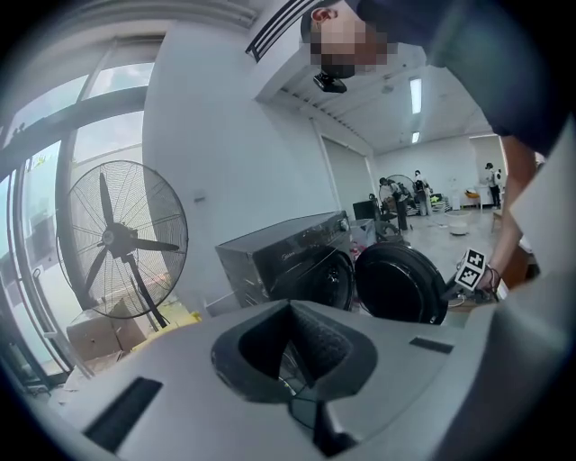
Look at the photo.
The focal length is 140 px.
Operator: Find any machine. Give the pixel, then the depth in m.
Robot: (288, 257), 0.43 m
